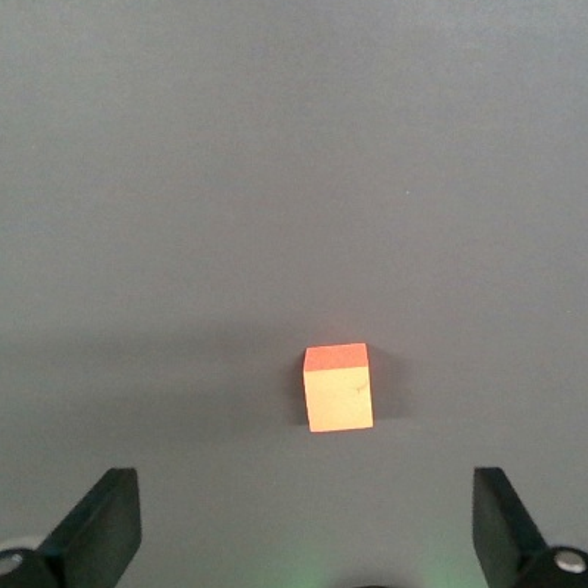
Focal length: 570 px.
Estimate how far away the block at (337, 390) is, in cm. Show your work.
Physical span ≈ 7.8 cm
Endpoints: (334, 346), (340, 429)
Apparent span = √((340 - 334)² + (429 - 346)²) = 83 px
Depth = focal length × physical span / apparent span = 570 × 7.8 / 83 = 53.6 cm
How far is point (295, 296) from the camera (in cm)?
55.8
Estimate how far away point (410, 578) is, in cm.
64.5
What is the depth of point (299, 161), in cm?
52.3
